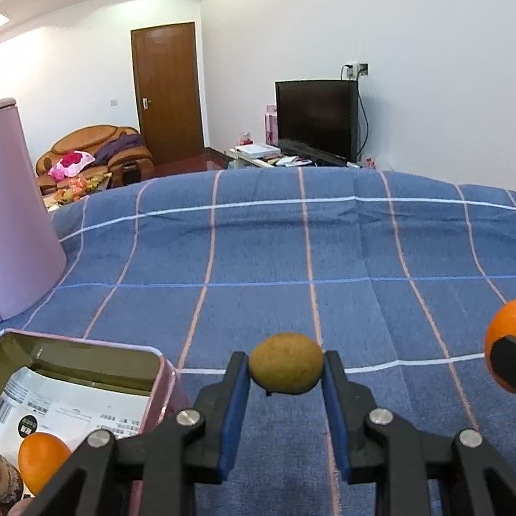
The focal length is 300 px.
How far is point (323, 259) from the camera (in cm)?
26.8
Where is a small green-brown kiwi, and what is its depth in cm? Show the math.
Location: (286, 364)
Opposite edges: (249, 363), (322, 363)
Apparent span = 322 − 249 = 73 px
Real span ≈ 2.8 cm
Depth = focal length × real span ÷ apparent span = 300 × 2.8 ÷ 73 = 11.5 cm
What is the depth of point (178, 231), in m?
0.29
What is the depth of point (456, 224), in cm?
27.6
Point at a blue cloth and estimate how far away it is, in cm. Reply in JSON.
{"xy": [384, 279], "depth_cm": 25.0}
